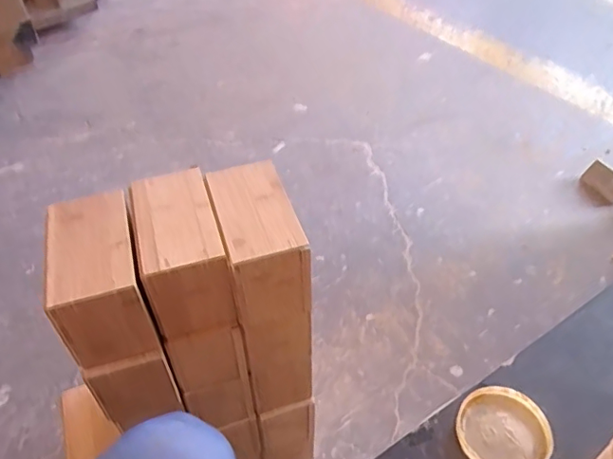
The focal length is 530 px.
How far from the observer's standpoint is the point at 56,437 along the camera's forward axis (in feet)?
2.94

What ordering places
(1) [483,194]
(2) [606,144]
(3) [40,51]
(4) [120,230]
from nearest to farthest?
1. (4) [120,230]
2. (1) [483,194]
3. (2) [606,144]
4. (3) [40,51]

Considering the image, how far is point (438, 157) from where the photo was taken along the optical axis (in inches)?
56.31

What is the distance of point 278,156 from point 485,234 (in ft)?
1.89

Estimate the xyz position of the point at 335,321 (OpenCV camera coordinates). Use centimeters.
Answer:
(5.7, 18.1, 105.5)

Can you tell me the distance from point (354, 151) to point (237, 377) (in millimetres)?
915

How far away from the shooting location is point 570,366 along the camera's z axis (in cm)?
56.3

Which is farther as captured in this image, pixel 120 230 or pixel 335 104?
pixel 335 104

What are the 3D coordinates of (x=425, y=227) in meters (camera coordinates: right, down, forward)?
(0.279, -0.006, 1.250)

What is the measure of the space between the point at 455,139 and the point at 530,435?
111.2 cm

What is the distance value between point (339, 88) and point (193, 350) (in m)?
1.27

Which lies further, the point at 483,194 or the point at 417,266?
the point at 483,194

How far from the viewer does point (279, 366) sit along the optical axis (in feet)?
2.12

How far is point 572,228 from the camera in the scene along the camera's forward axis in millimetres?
1237

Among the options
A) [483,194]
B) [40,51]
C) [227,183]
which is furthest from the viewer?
[40,51]

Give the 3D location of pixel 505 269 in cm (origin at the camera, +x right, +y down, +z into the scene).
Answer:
(43.0, 8.7, 115.1)

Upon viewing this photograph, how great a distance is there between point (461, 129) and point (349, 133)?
323mm

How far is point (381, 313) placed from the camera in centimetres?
106.9

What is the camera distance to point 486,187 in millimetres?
1341

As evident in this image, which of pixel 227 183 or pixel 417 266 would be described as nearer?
pixel 227 183

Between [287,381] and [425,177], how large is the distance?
83.7 centimetres

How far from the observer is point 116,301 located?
1.591ft

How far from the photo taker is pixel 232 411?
2.244 feet
